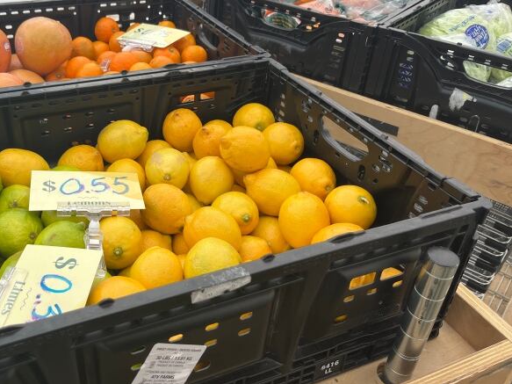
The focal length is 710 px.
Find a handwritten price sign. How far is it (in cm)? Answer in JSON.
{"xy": [83, 189], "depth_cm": 76.2}
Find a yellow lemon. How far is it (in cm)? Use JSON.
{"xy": [270, 189], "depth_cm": 77.8}
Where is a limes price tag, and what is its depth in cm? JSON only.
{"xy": [46, 285], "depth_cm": 61.6}
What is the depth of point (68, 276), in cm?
62.5
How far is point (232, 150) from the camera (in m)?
0.781
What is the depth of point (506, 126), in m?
0.966
